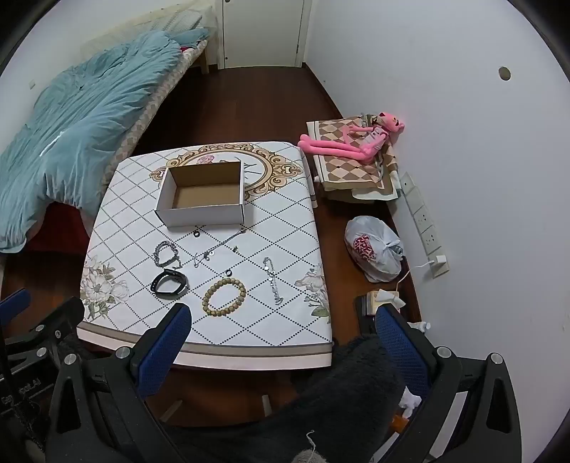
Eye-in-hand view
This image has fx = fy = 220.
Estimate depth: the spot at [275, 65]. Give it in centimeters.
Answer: 192.9
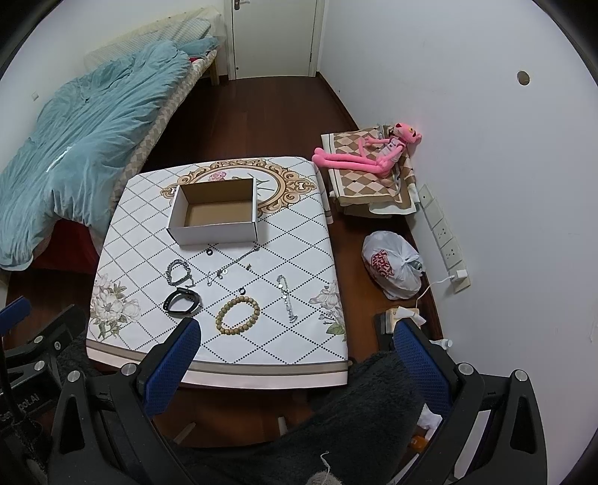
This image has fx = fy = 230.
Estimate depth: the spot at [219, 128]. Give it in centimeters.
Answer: 143.5
